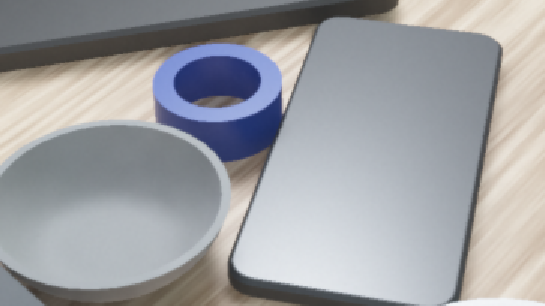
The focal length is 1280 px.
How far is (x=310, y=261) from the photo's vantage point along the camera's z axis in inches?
16.05

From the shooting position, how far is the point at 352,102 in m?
0.47

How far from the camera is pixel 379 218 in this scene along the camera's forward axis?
42.2 centimetres

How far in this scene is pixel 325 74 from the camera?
19.04 inches

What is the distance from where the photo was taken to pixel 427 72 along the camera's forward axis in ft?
1.58

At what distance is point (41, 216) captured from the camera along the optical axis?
428 millimetres

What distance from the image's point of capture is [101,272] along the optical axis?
0.41 metres
